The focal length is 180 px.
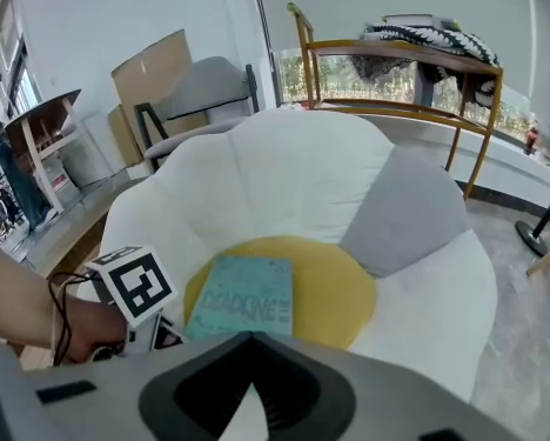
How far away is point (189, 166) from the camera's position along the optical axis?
449mm

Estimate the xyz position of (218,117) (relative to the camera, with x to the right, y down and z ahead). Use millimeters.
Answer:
(-313, -610, 946)

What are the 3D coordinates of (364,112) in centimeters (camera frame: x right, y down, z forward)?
(29.5, -35.4, 52.4)

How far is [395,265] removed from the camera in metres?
0.35

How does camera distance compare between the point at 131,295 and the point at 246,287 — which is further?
the point at 246,287

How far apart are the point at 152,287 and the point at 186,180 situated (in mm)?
356

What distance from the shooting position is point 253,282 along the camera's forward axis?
0.32 meters

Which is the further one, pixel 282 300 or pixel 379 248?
pixel 379 248

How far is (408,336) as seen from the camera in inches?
8.26

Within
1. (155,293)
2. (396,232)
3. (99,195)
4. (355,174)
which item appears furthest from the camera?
(99,195)

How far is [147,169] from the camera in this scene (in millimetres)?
1143

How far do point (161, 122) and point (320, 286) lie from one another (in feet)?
3.08

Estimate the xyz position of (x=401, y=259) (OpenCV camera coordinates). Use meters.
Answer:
(0.279, 0.077, 0.350)

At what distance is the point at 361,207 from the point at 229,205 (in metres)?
0.34

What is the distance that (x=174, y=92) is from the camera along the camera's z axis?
71.6 cm

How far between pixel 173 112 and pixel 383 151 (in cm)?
90.5

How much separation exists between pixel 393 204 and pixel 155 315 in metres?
0.49

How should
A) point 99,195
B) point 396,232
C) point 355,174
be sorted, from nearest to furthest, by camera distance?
point 396,232
point 355,174
point 99,195

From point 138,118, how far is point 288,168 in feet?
2.12

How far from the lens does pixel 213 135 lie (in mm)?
499

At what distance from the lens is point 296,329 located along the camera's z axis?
9.90 inches

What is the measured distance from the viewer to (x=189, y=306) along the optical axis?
0.952 feet
